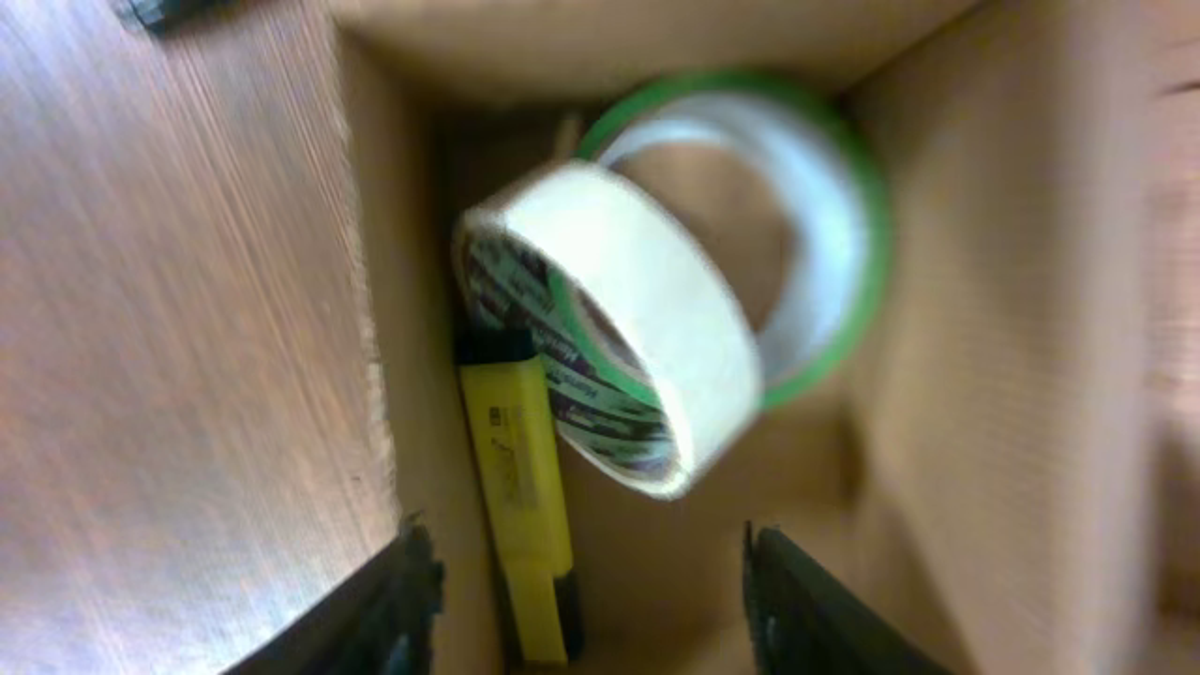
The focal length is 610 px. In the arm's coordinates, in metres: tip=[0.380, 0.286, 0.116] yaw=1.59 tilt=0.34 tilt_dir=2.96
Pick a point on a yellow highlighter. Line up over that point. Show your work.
Yellow highlighter: at (501, 375)
Spot straight below the gripper: (573, 420)
Gap right in the picture ~ -0.022 m
Gap up in the picture ~ 0.014 m
Picture right, in the arm's axes = (cos(yaw), sin(yaw)) = (cos(1.59), sin(1.59)) = (-0.019, 1.000)
Picture up, in the arm's axes = (-sin(yaw), cos(yaw)) = (-1.000, -0.019)
Move = gap right * picture right + gap up * picture up = -0.022 * (-0.019, 1.000) + 0.014 * (-1.000, -0.019) = (-0.014, -0.022) m
Target = tip + move = (0.380, 0.286) + (-0.014, -0.022) = (0.366, 0.264) m
Distance to move = sqrt((-0.014)**2 + (-0.022)**2) = 0.026 m
Lined up before moving (within 0.02 m)? 0.026 >= 0.02, so no
